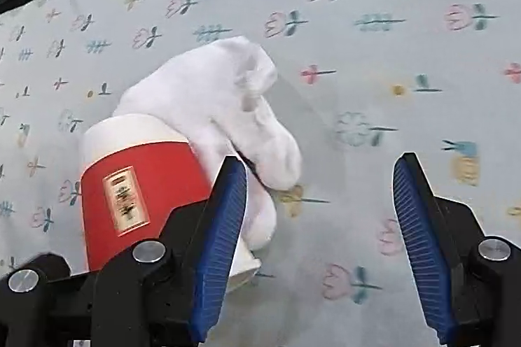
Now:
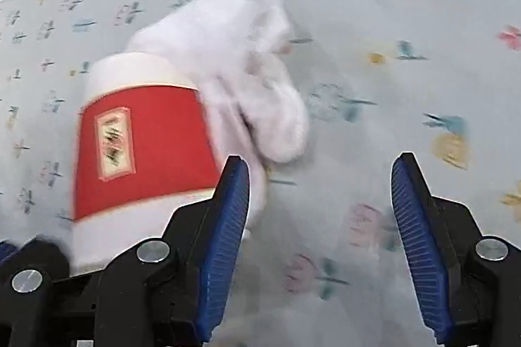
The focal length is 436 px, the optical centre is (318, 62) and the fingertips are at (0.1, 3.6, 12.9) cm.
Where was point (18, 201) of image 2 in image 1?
[34, 219]
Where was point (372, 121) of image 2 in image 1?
[394, 146]
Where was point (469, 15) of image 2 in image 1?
[477, 52]
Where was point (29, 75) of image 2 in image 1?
[40, 93]
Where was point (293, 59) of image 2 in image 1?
[320, 88]
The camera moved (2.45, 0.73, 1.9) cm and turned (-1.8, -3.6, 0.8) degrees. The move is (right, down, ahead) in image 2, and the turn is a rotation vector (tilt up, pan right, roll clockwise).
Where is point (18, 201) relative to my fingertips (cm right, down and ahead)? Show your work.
Same point in image 1: (34, 219)
Lens distortion: too large to triangulate
Estimated depth ≈ 21.8 cm
Right of the camera ≈ -19.1 cm
Down from the camera ≈ 8.8 cm
From the fingertips = (right, down, depth) − fingertips = (-19.1, 8.8, 21.8) − (0.1, 3.6, 12.9) = (-19.2, 5.2, 8.9) cm
Would closing now pinch that exact spot? no
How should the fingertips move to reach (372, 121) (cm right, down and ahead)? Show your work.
Same point in image 1: (394, 146)
Lens distortion: small
Without the rotation = (394, 146) rotated by (1.8, 3.6, -0.8) degrees = (423, 132)
Shift in x = 423 − 372 = 51 px
Pixels from centre = 423 − 318 = 105 px
Depth = (focal length × move right − pixels from centre × move ahead) ÷ shift = (436 × 2.45 − 105 × 1.9) ÷ 51 = (1068.2 − 199.5) ÷ 51 = 868.7 ÷ 51 = 17.0 cm
Right of the camera = (x − centre x) × depth ÷ focal length = (372 − 318) × 17.0 ÷ 436 = 2.1 cm
Down from the camera = (y − centre y) × depth ÷ focal length = (121 − 62) × 17.0 ÷ 436 = 2.3 cm
From the fingertips = (right, down, depth) − fingertips = (2.1, 2.3, 17.0) − (0.1, 3.6, 12.9) = (2.0, -1.3, 4.1) cm
Would closing now pinch that exact spot? no
